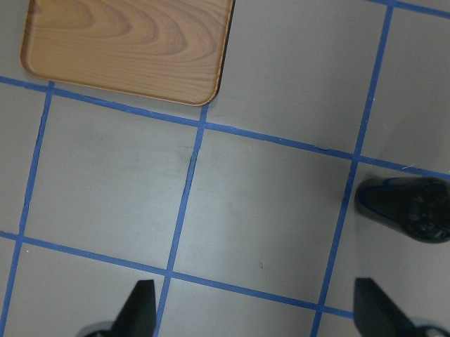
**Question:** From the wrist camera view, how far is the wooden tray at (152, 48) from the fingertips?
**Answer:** 435 mm.

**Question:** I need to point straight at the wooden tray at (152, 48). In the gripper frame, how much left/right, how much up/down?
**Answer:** 127 mm left, 206 mm up.

